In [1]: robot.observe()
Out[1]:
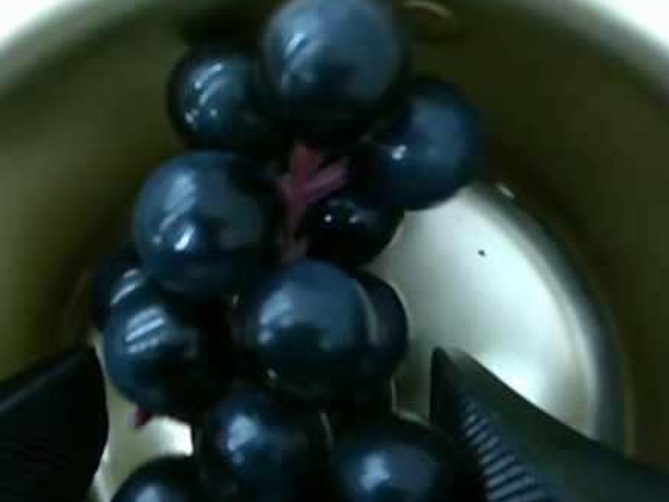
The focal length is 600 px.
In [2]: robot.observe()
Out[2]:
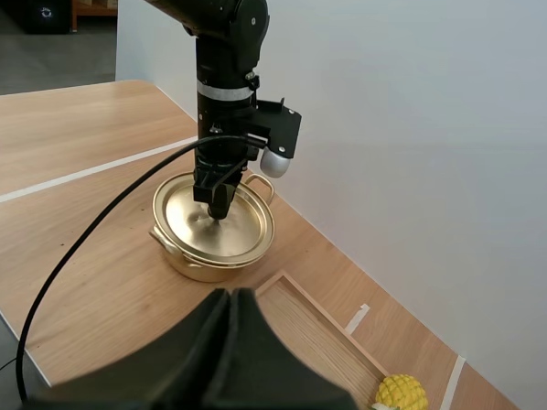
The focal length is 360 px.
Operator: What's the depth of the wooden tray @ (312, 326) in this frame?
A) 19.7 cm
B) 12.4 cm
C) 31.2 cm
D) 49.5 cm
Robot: D)
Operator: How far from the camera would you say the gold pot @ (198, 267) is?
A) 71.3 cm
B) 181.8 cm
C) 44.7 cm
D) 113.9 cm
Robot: C)
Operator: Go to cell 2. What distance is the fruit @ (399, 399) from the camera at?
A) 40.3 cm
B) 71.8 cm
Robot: A)
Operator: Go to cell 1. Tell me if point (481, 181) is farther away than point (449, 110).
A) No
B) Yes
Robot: B)
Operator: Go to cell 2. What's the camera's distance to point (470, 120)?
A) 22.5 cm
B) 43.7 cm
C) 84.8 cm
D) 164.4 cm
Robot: B)
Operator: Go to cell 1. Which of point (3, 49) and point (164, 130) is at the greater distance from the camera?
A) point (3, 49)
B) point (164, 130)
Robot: B)
